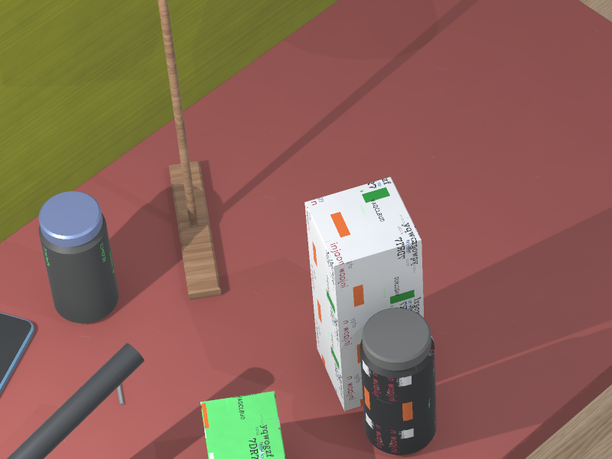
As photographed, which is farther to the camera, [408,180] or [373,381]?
[408,180]

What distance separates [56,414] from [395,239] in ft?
1.048

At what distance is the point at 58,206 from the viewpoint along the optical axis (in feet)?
7.385

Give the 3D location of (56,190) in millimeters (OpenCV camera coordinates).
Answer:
(-271, -43, 2753)

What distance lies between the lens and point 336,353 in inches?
86.62

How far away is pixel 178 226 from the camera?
2.381 meters

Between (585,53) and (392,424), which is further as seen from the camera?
(585,53)

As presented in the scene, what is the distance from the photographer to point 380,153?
2.439 m

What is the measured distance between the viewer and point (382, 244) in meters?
2.100

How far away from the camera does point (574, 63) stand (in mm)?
2501

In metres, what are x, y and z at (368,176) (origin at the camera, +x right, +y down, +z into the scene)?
(0.060, -0.051, 2.421)

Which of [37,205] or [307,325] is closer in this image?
[307,325]

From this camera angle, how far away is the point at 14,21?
2.544 metres

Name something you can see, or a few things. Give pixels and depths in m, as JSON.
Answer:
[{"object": "jar", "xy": [78, 257], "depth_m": 2.246}]

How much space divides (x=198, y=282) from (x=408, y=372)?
0.292 metres

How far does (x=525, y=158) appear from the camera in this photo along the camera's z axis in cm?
242.5

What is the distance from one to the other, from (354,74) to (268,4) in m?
0.362

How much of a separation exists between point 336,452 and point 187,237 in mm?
277
